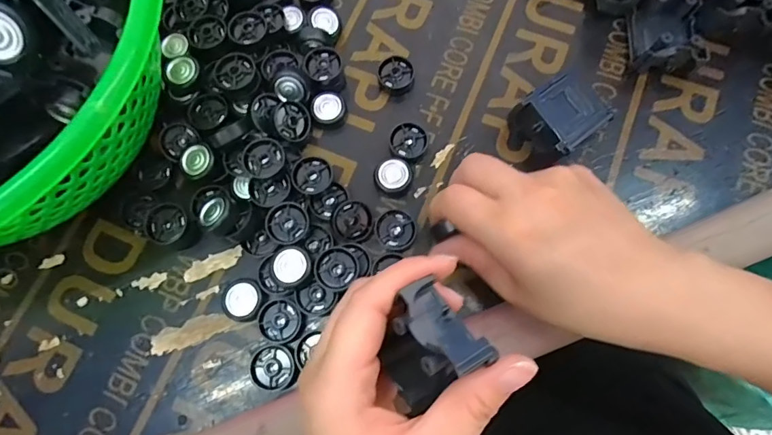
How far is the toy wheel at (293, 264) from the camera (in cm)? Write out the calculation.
Edges: (291, 246), (291, 287)
Real size ≈ 2.3 cm
Size in the image = 287 - 246 = 41 px
Focal length ≈ 450 px
Depth = focal length × real size / size in the image = 450 × 2.3 / 41 = 25.2 cm
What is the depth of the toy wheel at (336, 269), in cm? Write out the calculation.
Edges: (351, 253), (321, 284)
Real size ≈ 2.4 cm
Size in the image = √((351 - 321)² + (284 - 253)²) = 43 px
Depth = focal length × real size / size in the image = 450 × 2.4 / 43 = 25.1 cm
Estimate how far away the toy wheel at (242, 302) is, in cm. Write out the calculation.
Edges: (242, 278), (242, 321)
Real size ≈ 2.4 cm
Size in the image = 321 - 278 = 43 px
Depth = focal length × real size / size in the image = 450 × 2.4 / 43 = 25.1 cm
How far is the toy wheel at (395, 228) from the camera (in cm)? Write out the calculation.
Edges: (395, 209), (395, 252)
Real size ≈ 2.5 cm
Size in the image = 252 - 209 = 43 px
Depth = focal length × real size / size in the image = 450 × 2.5 / 43 = 26.2 cm
